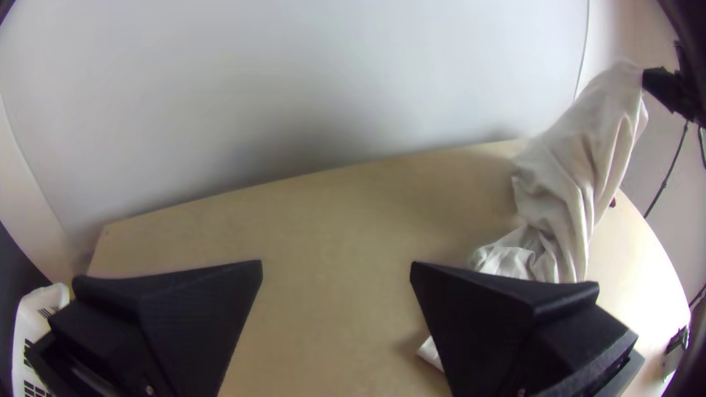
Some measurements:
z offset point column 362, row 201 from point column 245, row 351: 6.0 inches
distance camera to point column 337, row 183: 15.8 inches
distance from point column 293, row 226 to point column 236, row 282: 10.2 inches
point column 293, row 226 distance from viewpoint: 13.4 inches
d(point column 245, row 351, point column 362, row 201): 10.0 inches
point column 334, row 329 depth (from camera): 9.2 inches
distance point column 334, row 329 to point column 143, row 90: 19.2 inches
